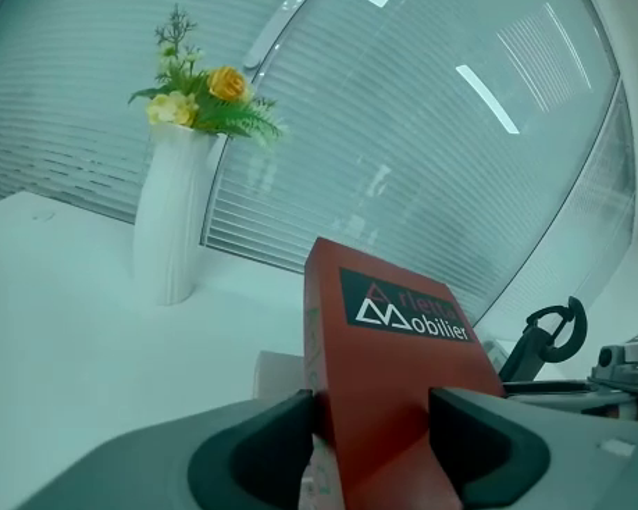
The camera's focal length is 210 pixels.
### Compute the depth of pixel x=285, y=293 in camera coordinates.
It's 428mm away.

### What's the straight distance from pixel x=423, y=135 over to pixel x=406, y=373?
I get 519mm.

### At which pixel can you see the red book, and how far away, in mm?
x=384, y=382, 84mm

